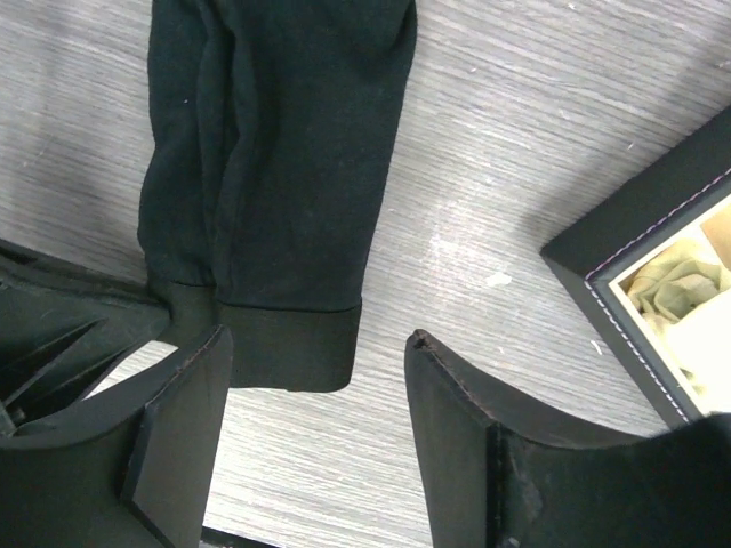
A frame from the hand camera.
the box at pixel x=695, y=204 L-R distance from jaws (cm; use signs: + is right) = 14
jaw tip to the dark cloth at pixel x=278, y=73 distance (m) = 0.11
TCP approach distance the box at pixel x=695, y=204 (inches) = 2
